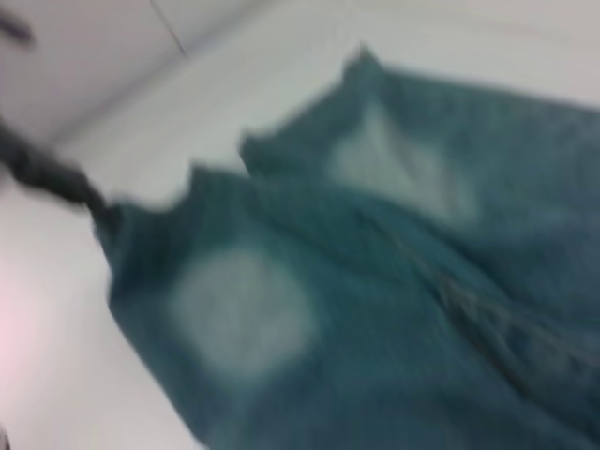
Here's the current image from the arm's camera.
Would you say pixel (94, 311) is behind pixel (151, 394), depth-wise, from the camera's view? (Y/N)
Y
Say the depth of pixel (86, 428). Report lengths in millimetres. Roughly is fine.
405 mm
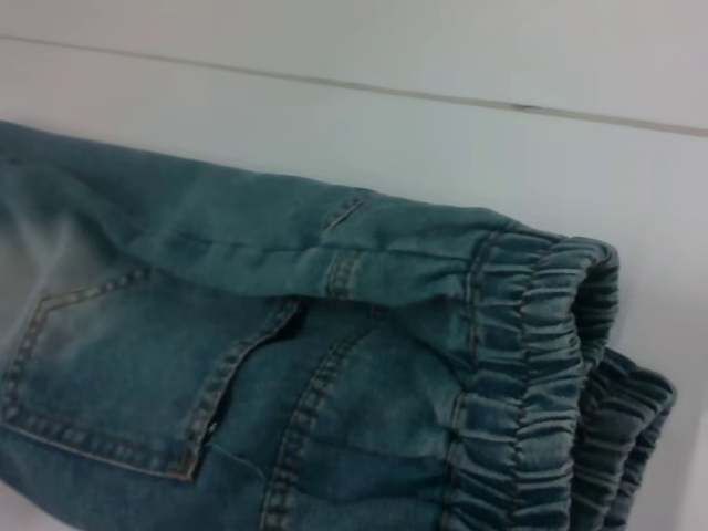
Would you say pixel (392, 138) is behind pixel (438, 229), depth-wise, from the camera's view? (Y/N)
Y
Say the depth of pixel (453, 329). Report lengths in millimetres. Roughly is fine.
265 mm
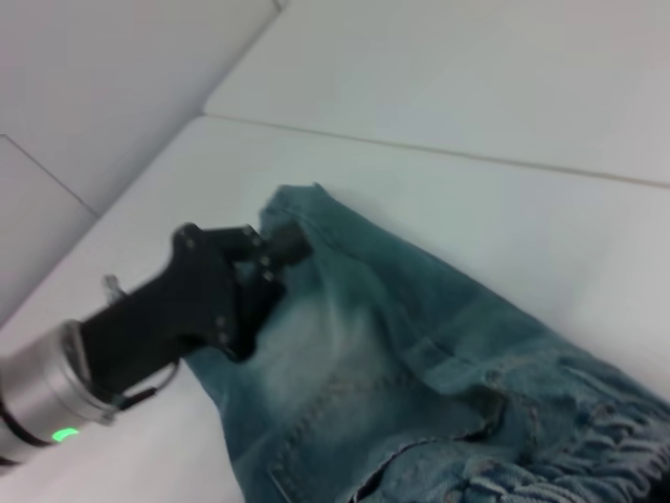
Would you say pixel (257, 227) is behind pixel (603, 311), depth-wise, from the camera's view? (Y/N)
Y
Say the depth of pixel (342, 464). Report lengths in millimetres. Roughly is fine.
394 mm
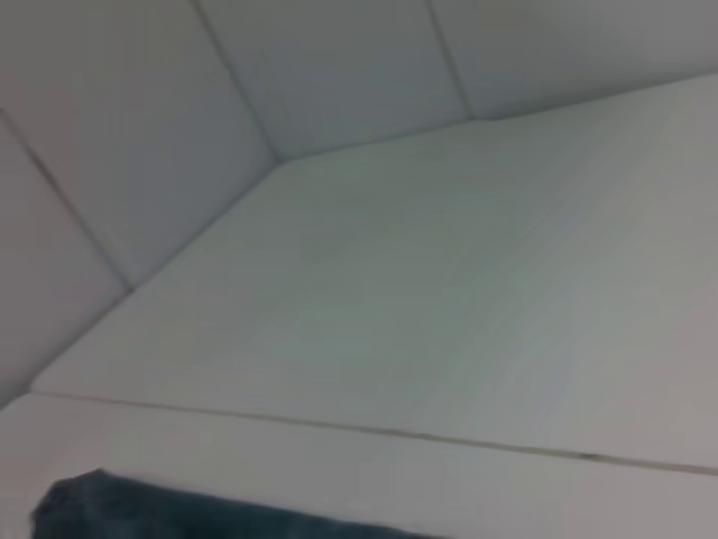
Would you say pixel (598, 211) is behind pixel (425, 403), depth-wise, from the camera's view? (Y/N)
Y
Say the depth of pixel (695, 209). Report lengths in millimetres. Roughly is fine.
551 mm
